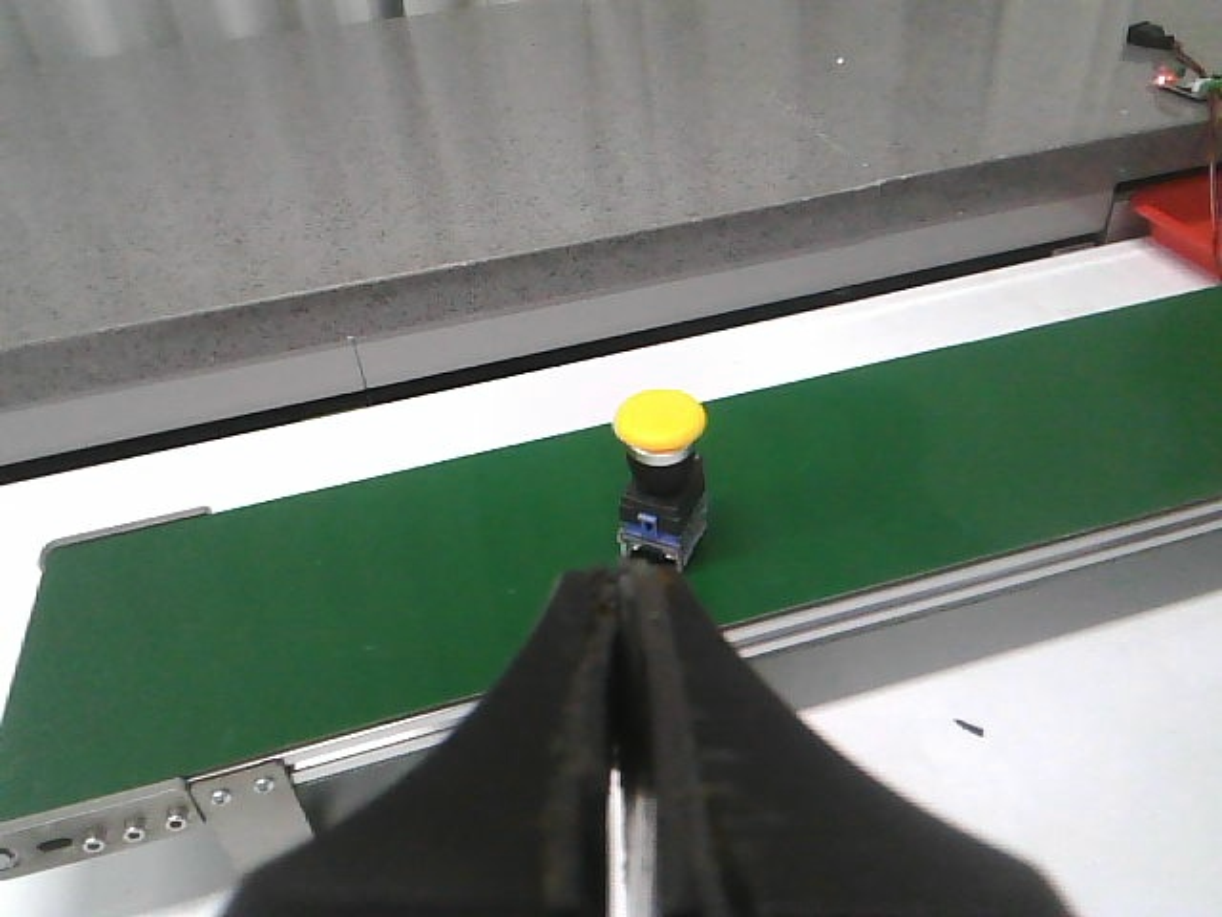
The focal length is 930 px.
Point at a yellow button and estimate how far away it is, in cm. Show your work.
Location: (659, 419)
Edges: (613, 421), (705, 421)
Apparent span = 705 − 613 = 92 px
Real span ≈ 3.6 cm
Depth = focal length × real span / apparent span = 930 × 3.6 / 92 = 36.4 cm
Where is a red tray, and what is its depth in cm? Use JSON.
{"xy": [1173, 205], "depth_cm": 74.8}
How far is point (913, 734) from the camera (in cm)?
42.0
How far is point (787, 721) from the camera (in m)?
0.08
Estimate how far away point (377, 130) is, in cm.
80.3
